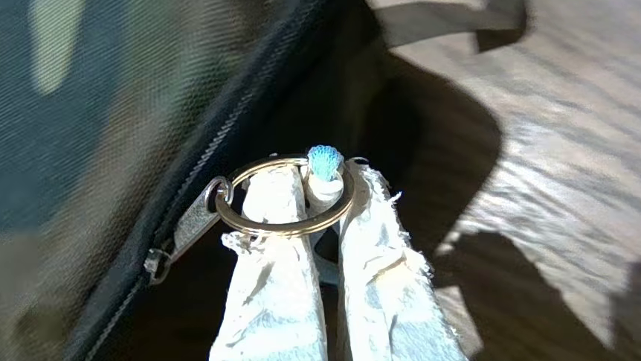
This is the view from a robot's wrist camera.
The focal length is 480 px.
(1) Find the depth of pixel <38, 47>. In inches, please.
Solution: Approximately 6.1 inches
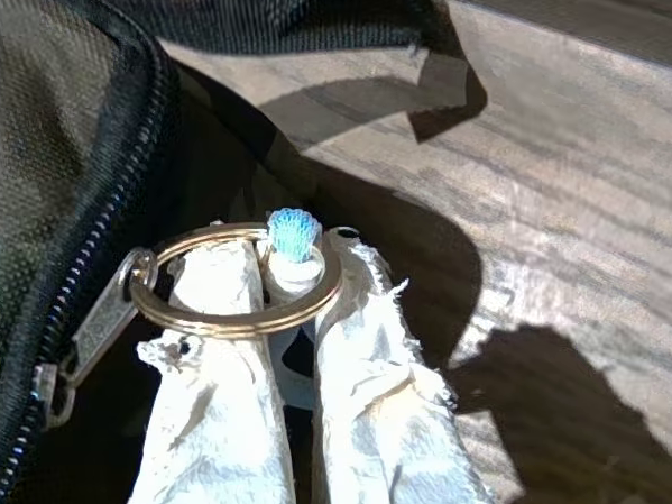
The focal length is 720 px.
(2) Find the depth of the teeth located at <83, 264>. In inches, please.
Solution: Approximately 4.5 inches
